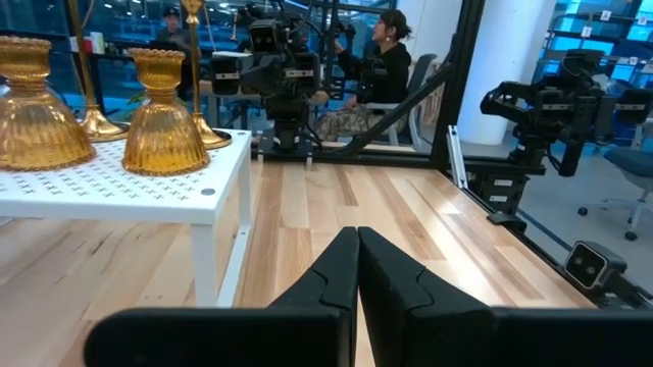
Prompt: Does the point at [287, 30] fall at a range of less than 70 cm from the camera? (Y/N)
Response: Y

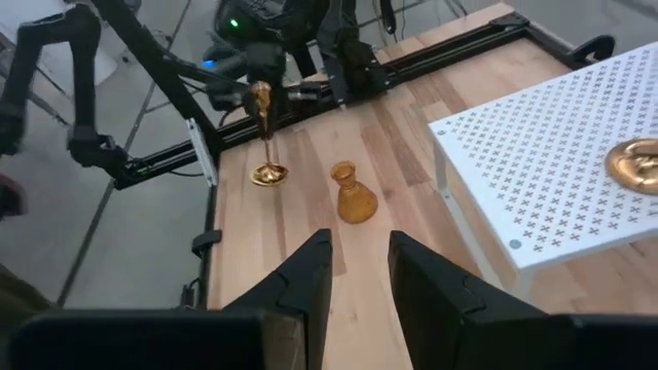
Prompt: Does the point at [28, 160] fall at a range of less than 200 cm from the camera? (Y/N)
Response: N

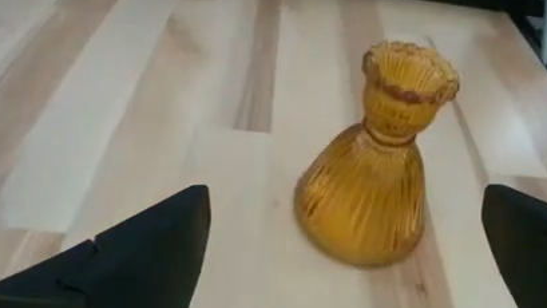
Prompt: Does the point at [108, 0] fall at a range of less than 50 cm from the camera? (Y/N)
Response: Y

